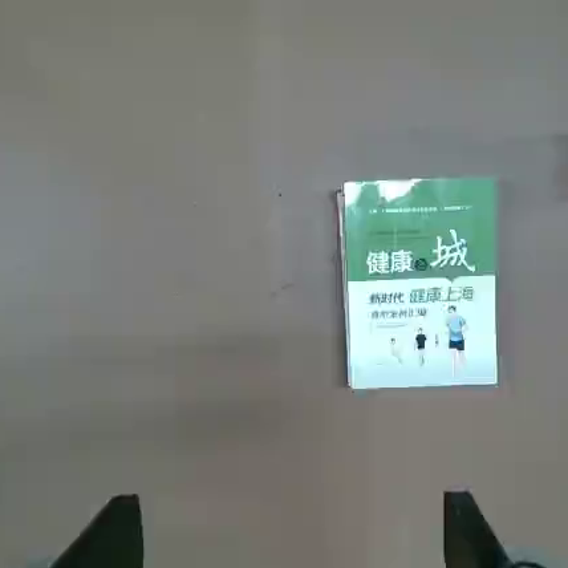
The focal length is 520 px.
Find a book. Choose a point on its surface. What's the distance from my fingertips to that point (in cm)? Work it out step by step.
Where the fingertips would meet: at (297, 495), depth ≈ 15.6 cm
Book: at (420, 263), depth ≈ 59.3 cm
Ahead = object depth - fingertip depth = 59.3 - 15.6 = 43.7 cm
Right of the fingertips ≈ 11.7 cm
Down from the fingertips ≈ -11.5 cm
Distance = √(ahead² + right² + down²) = √(43.7² + 11.7² + (-11.5)²) = 46.7 cm
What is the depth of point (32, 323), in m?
0.64
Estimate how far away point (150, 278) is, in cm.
63.3
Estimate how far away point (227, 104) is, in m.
0.61
